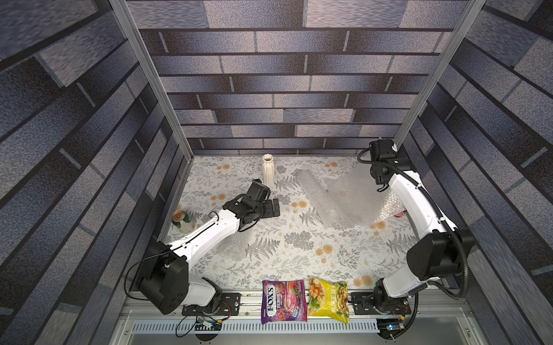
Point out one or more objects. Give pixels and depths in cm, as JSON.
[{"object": "white ribbed vase", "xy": [268, 171], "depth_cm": 101.4}, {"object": "yellow snack bag", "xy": [326, 298], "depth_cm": 73.6}, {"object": "purple Fox's candy bag", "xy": [282, 300], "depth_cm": 73.9}]
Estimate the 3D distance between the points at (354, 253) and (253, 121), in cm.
79.6
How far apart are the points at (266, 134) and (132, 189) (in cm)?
67.7
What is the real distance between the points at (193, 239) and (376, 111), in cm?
101.3
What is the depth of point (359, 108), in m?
1.048
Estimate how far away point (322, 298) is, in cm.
73.3
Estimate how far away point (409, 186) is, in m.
0.531
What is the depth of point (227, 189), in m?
1.093
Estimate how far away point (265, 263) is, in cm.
84.9
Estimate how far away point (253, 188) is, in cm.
65.8
